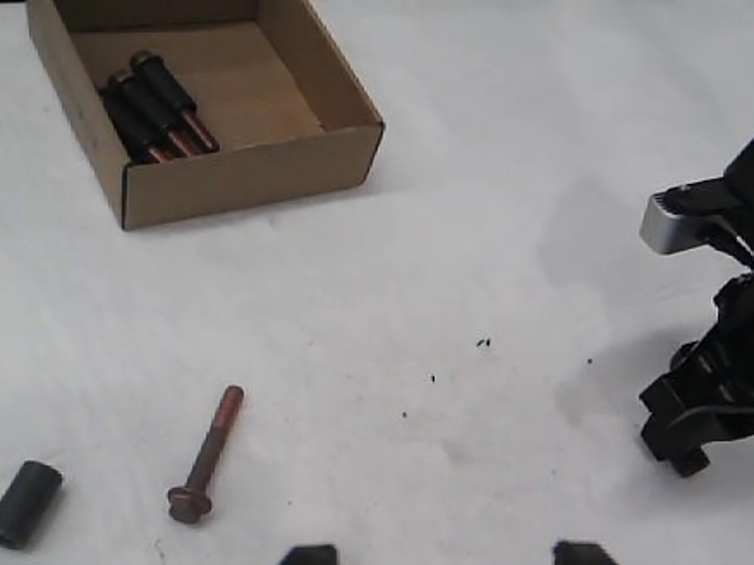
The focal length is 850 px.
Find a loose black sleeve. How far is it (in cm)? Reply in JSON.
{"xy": [24, 505], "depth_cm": 35.3}
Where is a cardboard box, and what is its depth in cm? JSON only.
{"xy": [255, 174], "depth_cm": 47.0}
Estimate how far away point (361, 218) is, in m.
0.518
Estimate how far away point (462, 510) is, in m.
0.438
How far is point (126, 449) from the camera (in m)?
0.396
